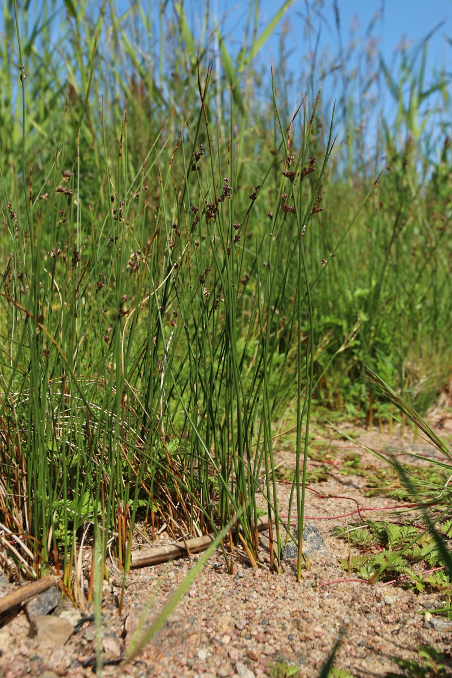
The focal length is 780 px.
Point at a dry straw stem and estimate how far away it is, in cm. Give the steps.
Position in the image: (182, 548)
Edges: (130, 564), (268, 522)
Size in the image = sqrt((268 - 130)^2 + (564 - 522)^2) = 144 px
True size: about 13.1 cm
Distance = focal length * true size / size in the image = 780 * 13.1 / 144 = 71.0 cm
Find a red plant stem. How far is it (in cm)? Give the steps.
Position in the image: (408, 576)
Edges: (381, 584), (444, 566)
Size in the image = sqrt((444 - 381)^2 + (584 - 566)^2) = 66 px
True size: about 5.9 cm
Distance = focal length * true size / size in the image = 780 * 5.9 / 66 = 69.7 cm
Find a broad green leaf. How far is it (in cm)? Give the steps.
Position in the image: (231, 74)
Edges: (217, 29), (242, 114)
Size in the image = sqrt((242 - 217)^2 + (114 - 29)^2) = 89 px
True size: about 15.7 cm
Distance = focal length * true size / size in the image = 780 * 15.7 / 89 = 137.6 cm
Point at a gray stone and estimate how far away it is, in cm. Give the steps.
Position in the image: (308, 543)
Edges: (282, 552), (322, 539)
Size in the image = sqrt((322 - 282)^2 + (552 - 539)^2) = 42 px
True size: about 4.0 cm
Distance = focal length * true size / size in the image = 780 * 4.0 / 42 = 74.3 cm
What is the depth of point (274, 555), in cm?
71.7
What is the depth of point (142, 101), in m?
1.433
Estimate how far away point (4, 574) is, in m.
0.656
